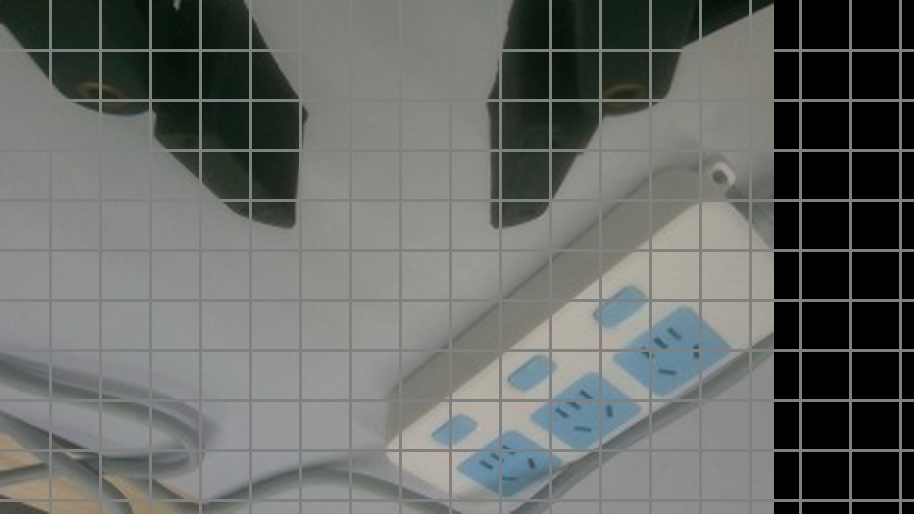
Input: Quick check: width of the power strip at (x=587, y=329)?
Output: 74 mm
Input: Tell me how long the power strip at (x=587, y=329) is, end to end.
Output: 164 mm
